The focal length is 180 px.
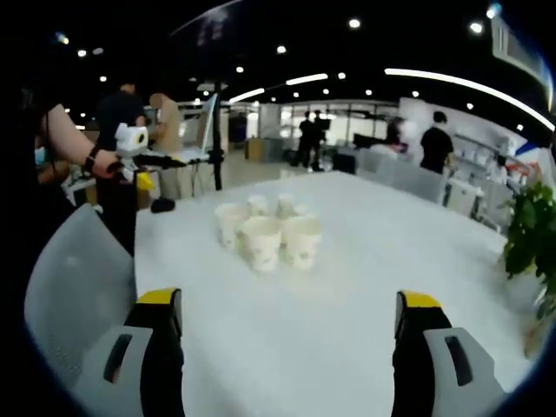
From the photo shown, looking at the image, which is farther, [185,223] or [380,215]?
[380,215]

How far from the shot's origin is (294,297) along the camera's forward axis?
283 millimetres

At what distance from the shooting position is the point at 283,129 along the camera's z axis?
5.42 metres

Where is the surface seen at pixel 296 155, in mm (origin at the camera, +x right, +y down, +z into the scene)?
(282, -1618, 5153)

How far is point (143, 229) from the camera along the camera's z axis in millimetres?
423

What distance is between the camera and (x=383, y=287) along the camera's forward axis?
297 millimetres

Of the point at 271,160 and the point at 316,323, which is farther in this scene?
the point at 271,160

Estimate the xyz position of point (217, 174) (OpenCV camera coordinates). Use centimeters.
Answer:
(-33.9, -18.0, 84.5)

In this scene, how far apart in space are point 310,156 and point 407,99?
334.5cm

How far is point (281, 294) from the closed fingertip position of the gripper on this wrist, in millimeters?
182

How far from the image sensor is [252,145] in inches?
200.84

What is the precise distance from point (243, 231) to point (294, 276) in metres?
0.13

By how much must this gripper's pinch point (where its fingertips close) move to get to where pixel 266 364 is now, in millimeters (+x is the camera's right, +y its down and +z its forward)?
(-37, 137, 43)

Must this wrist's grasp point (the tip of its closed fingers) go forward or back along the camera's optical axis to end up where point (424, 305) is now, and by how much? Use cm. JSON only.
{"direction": "back", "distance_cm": 5.6}

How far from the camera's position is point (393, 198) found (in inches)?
32.04

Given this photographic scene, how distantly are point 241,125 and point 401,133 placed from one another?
464.2cm

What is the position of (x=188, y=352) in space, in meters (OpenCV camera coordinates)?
(-0.132, 0.188, 0.164)

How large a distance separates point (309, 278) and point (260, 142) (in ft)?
17.12

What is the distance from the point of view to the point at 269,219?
35.6 centimetres

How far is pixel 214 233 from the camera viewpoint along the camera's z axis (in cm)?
44.7

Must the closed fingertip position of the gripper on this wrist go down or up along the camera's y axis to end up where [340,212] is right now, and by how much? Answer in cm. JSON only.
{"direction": "up", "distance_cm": 5.1}

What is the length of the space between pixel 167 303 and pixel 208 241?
35.7 centimetres

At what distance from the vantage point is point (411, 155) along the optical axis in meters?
2.50

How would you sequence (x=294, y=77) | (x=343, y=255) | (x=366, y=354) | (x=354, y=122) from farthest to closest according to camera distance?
(x=354, y=122)
(x=294, y=77)
(x=343, y=255)
(x=366, y=354)

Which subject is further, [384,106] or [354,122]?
[354,122]

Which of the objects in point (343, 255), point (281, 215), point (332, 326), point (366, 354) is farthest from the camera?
point (281, 215)

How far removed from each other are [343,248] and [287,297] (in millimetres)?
199
